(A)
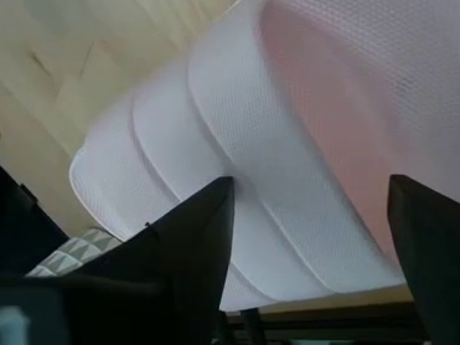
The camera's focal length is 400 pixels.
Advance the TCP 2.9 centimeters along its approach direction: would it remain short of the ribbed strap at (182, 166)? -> nope
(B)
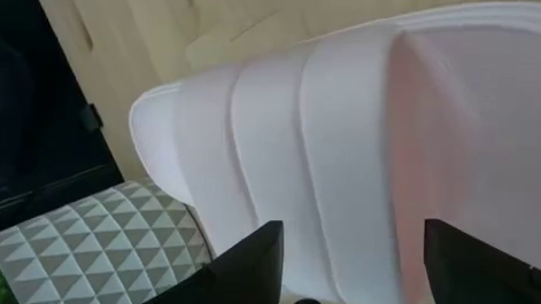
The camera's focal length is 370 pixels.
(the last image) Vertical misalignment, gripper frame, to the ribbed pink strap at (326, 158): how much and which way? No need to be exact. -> up by 2 centimeters
